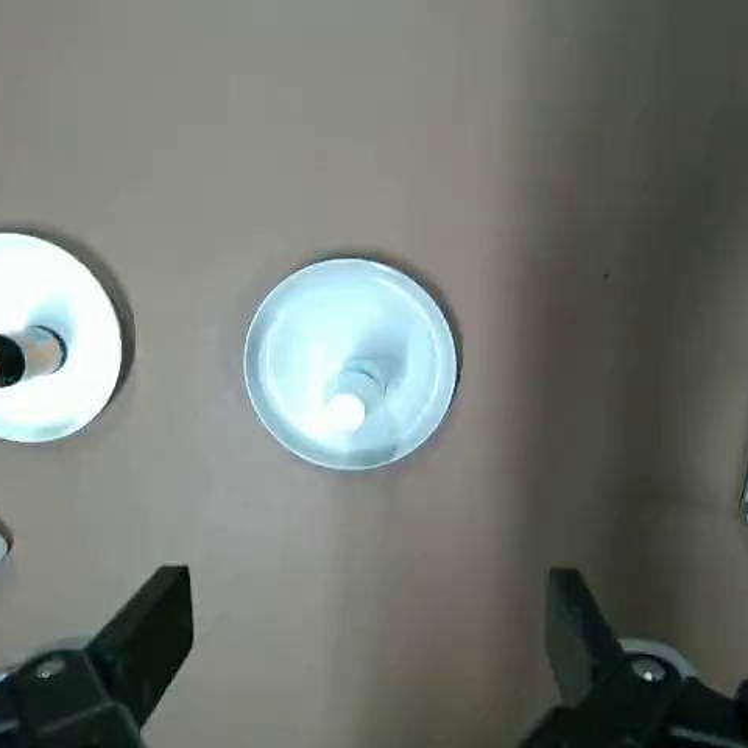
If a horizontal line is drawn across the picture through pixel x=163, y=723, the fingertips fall above it.
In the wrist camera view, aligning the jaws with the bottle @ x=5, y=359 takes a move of 0.31 m left and 0.03 m up.
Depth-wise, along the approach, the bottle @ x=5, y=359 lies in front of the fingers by 0.32 m.
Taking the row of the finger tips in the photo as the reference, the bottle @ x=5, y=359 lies above it.
